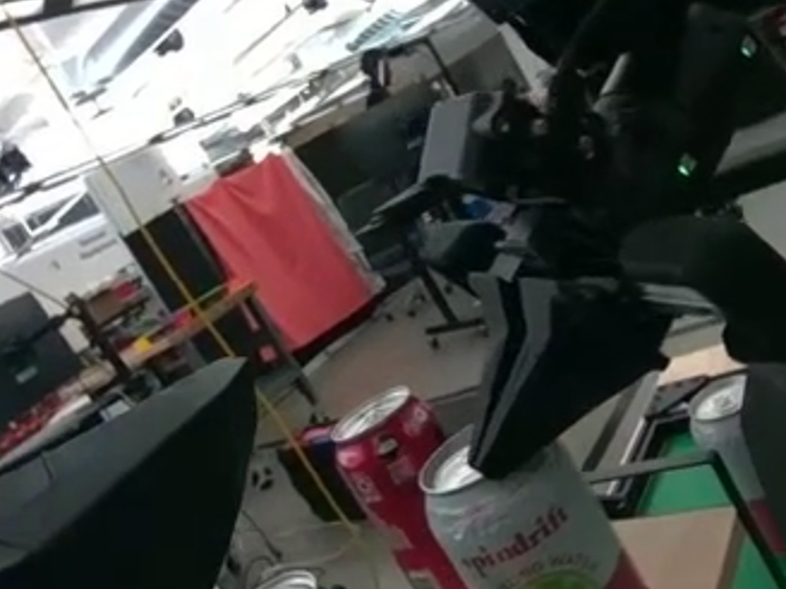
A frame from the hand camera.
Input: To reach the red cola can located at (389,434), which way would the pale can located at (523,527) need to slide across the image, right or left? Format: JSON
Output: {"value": "left"}
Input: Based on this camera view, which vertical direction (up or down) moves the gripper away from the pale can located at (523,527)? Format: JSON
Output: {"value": "up"}
